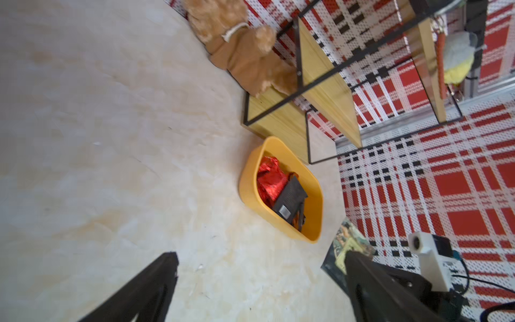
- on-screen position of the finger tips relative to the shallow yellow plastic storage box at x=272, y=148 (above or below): Below.
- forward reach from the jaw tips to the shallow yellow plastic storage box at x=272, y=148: 0.34 meters.
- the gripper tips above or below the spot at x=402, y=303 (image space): Above.
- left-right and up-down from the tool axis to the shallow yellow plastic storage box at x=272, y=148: Right 0.03 meters / down 0.09 meters.
